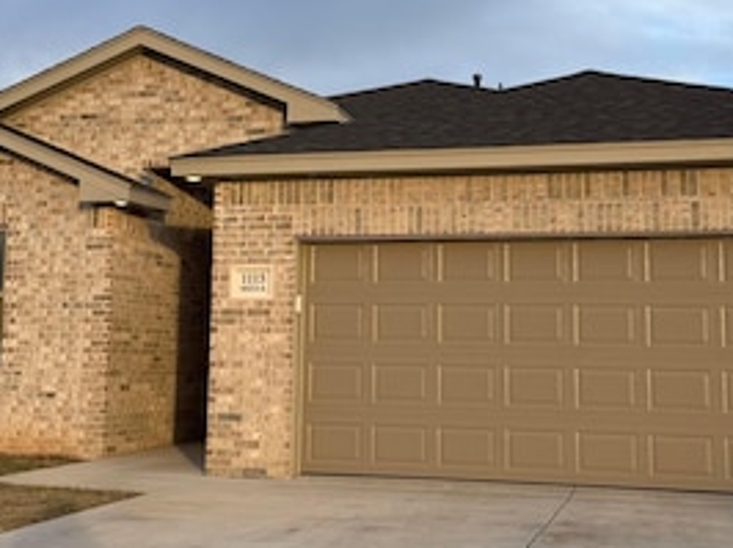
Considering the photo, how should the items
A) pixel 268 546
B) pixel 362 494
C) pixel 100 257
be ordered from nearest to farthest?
pixel 268 546, pixel 362 494, pixel 100 257

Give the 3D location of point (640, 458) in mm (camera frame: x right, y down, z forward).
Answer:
(2635, 1767, 11180)

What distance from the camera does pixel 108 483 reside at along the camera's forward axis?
11663 mm

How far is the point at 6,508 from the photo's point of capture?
32.5ft

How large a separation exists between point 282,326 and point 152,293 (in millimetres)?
3688

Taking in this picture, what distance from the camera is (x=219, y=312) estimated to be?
12.3 metres

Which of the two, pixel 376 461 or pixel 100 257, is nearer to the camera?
pixel 376 461

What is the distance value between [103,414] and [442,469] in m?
4.57

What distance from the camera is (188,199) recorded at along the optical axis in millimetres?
16582

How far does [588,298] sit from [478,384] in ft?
4.57

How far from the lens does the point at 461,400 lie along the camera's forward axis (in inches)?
459

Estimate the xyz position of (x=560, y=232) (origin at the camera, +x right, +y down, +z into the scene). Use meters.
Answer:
(1.93, -0.42, 11.45)

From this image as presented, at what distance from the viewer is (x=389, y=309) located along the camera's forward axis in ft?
39.2

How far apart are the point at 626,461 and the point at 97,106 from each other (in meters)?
10.3

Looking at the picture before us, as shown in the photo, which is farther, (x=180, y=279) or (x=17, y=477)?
(x=180, y=279)

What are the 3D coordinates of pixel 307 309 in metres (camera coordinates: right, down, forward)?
(-0.63, 0.37, 12.18)

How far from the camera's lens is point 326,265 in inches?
481

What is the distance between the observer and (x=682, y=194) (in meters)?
11.1

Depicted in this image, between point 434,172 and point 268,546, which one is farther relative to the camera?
point 434,172

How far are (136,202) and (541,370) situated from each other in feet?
18.6

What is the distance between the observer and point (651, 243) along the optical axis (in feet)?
37.1

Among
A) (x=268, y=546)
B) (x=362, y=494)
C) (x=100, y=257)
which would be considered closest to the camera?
(x=268, y=546)

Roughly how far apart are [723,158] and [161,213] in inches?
300
